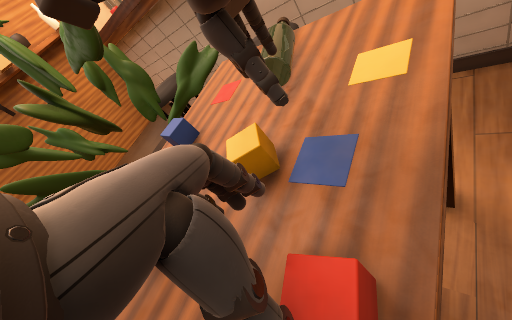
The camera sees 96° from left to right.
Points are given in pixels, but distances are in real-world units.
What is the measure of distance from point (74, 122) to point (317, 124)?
2.565 ft

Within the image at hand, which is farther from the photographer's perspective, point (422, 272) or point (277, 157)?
point (277, 157)

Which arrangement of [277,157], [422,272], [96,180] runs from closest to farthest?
[96,180] → [422,272] → [277,157]

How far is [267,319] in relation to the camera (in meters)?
0.103

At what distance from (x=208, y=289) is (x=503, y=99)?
141.4 cm

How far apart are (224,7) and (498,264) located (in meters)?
1.026

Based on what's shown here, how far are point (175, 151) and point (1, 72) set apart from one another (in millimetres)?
2452

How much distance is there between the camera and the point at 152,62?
2.126 m

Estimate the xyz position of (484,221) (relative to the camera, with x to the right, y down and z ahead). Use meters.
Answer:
(0.776, 0.209, 0.779)

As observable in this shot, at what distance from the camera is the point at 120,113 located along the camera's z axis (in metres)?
2.369

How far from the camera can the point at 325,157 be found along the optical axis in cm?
28.7

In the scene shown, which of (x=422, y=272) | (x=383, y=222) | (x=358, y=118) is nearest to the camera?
(x=422, y=272)

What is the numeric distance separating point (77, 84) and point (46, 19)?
20.06 inches

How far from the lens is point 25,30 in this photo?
1855mm

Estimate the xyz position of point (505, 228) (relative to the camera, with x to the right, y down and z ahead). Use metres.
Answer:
(0.805, 0.221, 0.741)

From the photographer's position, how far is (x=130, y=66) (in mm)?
1303

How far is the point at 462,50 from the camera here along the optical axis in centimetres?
108.4

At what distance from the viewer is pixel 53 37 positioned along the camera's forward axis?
1.891 m

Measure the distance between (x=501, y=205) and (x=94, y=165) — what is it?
2.781 m

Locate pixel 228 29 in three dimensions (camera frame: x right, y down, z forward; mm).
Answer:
(-25, -117, 206)

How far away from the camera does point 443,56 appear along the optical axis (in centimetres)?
27.6

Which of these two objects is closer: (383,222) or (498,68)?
(383,222)

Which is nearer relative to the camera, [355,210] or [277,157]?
[355,210]
